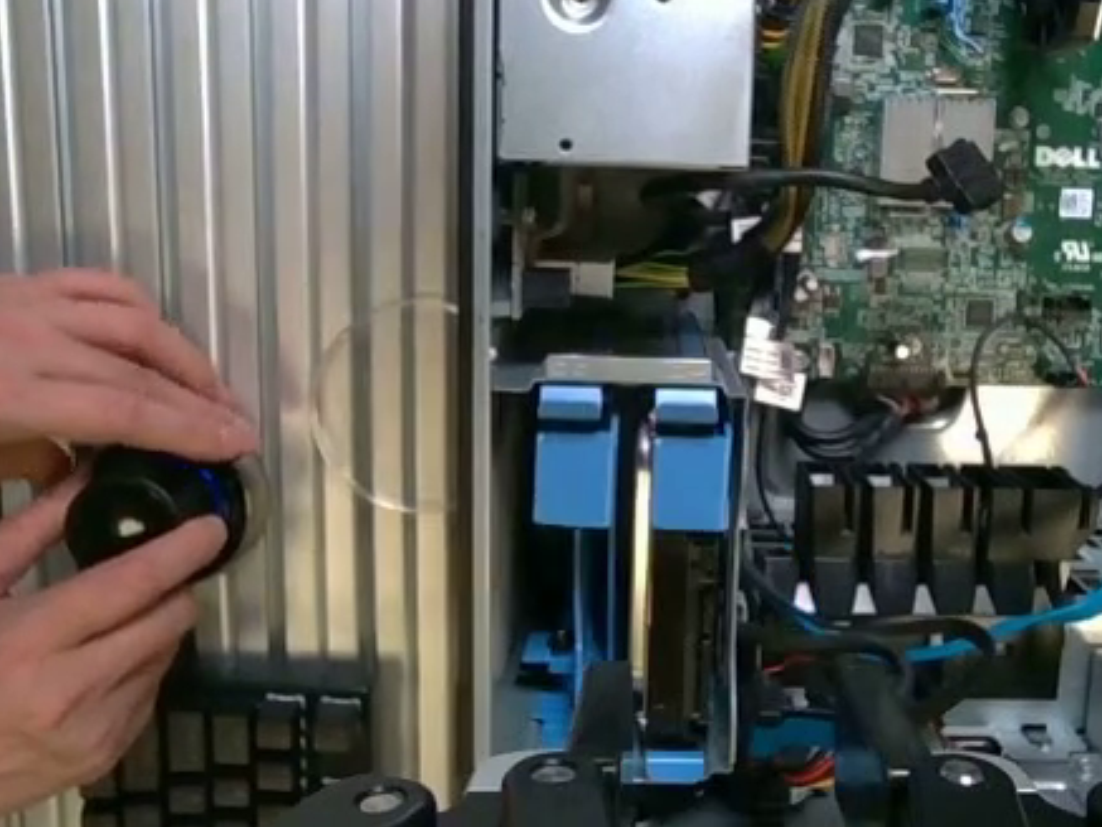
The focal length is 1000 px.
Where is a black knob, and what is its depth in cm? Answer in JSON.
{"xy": [139, 495], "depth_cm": 37.7}
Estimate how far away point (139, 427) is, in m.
0.355
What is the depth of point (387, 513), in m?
0.437
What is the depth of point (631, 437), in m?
0.277
